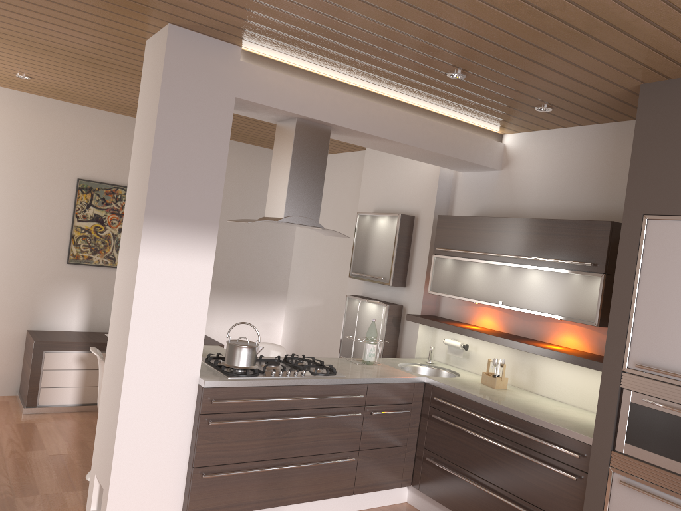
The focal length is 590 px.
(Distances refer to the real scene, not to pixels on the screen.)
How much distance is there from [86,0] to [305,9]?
1080 mm

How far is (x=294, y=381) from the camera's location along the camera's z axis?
3.44 meters

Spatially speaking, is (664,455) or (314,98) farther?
(314,98)

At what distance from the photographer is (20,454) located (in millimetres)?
4073

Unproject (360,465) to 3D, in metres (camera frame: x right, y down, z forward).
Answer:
(0.13, 1.34, 3.77)

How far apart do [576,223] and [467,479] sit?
1677 millimetres

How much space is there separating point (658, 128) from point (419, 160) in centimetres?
182

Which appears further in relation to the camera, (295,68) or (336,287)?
(336,287)

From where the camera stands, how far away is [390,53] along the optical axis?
2.97m

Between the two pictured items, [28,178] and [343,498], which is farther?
[28,178]

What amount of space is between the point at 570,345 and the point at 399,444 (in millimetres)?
1290

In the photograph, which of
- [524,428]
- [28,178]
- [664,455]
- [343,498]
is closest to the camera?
[664,455]

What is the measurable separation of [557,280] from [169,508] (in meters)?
2.55

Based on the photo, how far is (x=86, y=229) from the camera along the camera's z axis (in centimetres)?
554

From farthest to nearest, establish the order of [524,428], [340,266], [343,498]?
[340,266], [343,498], [524,428]

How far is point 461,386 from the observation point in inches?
152

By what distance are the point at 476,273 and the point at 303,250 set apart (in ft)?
9.49

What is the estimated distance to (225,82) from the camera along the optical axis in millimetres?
3138

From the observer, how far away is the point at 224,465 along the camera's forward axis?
10.6ft

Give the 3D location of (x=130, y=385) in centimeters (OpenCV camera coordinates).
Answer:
(-107, 66, 299)

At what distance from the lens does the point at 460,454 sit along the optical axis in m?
3.70

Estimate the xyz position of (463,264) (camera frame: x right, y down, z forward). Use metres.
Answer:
(0.87, 0.06, 4.19)

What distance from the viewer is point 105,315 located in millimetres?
5719
